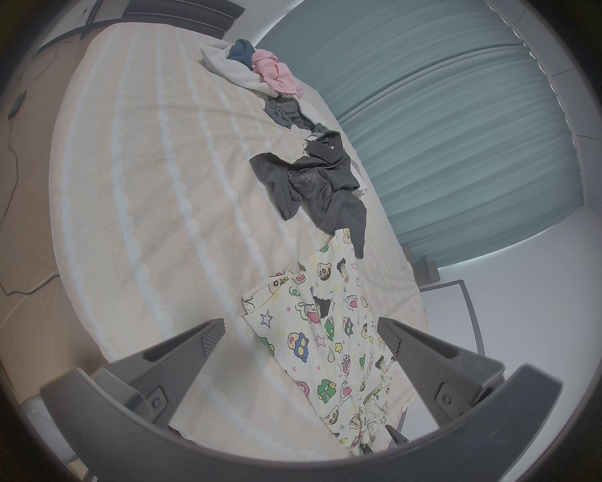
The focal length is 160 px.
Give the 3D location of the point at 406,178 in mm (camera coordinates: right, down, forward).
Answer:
(931, -552, 1214)

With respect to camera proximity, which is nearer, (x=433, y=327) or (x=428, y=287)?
(x=433, y=327)

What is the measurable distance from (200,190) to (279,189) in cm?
13.2

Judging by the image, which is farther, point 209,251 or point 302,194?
point 302,194

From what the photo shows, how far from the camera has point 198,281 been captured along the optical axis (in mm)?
173

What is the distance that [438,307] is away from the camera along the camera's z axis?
963mm

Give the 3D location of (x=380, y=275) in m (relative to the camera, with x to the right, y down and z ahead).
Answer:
(0.333, 0.142, 0.628)

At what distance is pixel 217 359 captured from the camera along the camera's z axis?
152 millimetres

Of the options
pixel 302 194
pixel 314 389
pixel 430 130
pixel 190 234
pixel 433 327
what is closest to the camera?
pixel 190 234

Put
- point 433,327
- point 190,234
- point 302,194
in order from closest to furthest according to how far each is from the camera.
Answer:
point 190,234, point 302,194, point 433,327

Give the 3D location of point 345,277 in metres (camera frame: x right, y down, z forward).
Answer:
(0.117, 0.096, 0.410)

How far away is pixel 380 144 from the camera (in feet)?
3.959

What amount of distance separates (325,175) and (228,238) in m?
0.261

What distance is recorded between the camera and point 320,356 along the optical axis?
0.262m

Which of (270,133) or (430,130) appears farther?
(430,130)

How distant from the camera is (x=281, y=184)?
0.964ft

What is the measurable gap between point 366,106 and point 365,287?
150.3 centimetres

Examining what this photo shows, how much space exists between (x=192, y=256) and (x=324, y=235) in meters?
0.292

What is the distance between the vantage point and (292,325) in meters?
0.245

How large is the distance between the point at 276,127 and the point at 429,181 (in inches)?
54.67

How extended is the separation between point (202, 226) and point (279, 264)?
135 millimetres

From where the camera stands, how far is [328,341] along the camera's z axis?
0.954 feet

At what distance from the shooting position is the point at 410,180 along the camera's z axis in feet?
3.953
